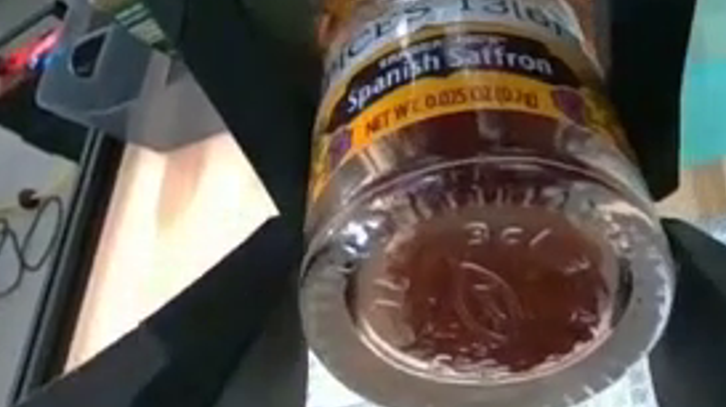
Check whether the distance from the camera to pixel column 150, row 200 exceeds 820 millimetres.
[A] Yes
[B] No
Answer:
[B] No
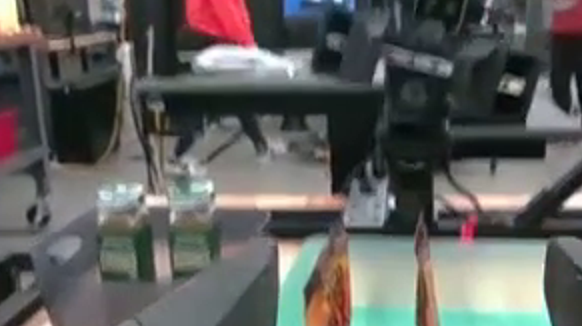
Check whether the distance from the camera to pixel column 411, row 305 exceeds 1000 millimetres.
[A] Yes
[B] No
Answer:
[B] No
